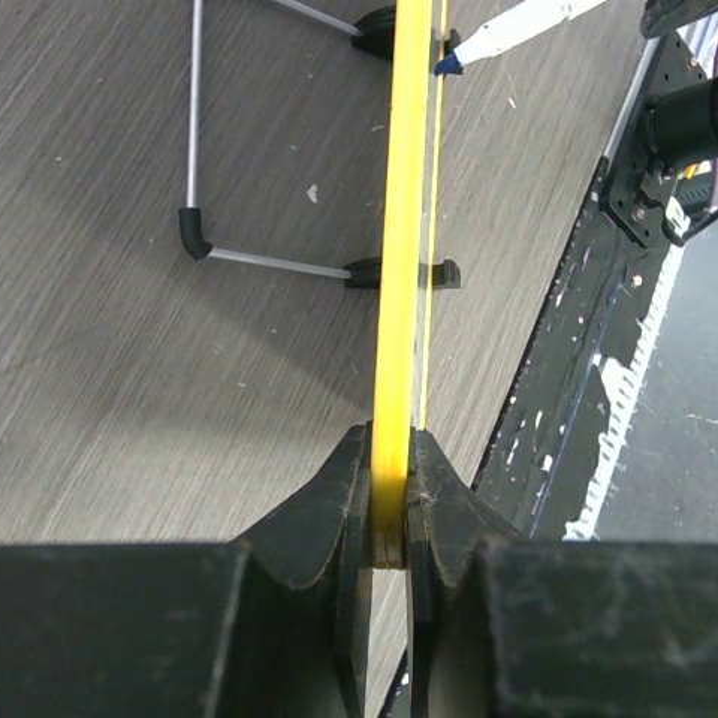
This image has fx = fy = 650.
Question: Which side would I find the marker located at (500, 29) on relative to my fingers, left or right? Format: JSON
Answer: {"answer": "right"}

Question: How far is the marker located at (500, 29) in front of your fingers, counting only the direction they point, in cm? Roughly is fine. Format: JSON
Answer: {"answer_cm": 8}

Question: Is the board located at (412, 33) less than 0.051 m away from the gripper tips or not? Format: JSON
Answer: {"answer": false}

